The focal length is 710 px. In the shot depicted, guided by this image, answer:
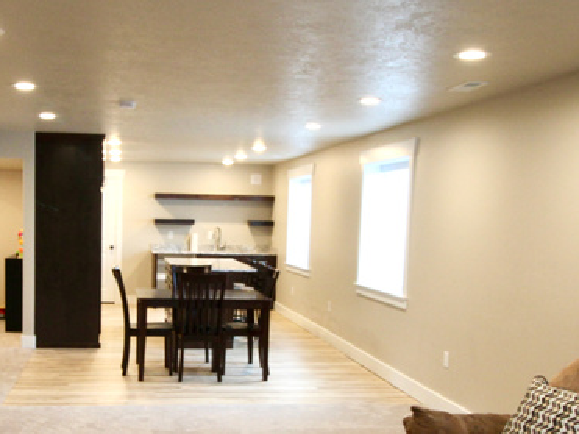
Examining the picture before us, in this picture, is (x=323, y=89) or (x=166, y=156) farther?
(x=166, y=156)

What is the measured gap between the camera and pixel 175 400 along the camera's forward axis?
18.3ft

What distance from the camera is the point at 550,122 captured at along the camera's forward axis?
4.56 meters

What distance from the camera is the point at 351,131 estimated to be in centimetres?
730

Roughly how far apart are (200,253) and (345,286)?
12.0ft

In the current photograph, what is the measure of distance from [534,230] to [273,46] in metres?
2.07

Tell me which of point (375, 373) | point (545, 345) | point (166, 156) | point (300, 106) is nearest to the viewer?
point (545, 345)

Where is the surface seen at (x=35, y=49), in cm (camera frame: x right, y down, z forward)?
(-136, -87, 373)

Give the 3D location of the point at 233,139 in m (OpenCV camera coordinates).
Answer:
(-0.66, -0.82, 7.94)

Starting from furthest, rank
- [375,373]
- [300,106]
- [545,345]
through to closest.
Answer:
[375,373] > [300,106] > [545,345]

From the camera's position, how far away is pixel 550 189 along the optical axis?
4.50m

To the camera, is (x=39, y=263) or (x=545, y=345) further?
(x=39, y=263)

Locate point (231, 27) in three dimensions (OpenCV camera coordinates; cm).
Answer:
(-28, -85, 334)

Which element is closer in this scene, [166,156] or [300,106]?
[300,106]

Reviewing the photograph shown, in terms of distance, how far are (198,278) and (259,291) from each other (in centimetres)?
148

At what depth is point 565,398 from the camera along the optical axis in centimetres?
304

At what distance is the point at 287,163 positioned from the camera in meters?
10.8

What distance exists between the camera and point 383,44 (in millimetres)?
3667

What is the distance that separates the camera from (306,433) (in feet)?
16.0

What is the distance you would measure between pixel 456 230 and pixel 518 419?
8.47 feet

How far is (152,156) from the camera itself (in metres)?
10.1

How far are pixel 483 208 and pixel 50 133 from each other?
456cm

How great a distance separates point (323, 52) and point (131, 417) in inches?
114
